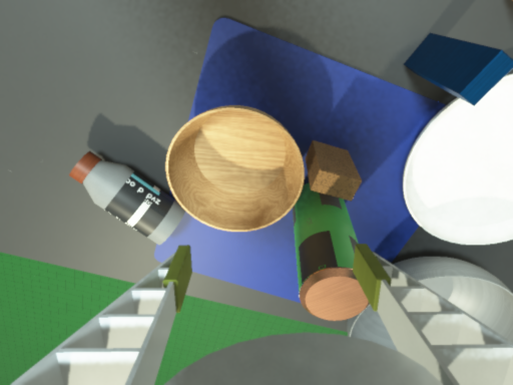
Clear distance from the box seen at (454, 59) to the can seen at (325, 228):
12cm
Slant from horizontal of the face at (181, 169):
74 degrees
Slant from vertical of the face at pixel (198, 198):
16 degrees
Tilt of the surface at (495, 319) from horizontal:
65 degrees
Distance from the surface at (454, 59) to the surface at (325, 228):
15cm
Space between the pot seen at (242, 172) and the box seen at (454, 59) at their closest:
10cm
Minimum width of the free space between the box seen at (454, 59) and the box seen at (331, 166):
9cm
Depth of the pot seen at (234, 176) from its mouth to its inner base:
5cm
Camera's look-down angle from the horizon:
59 degrees
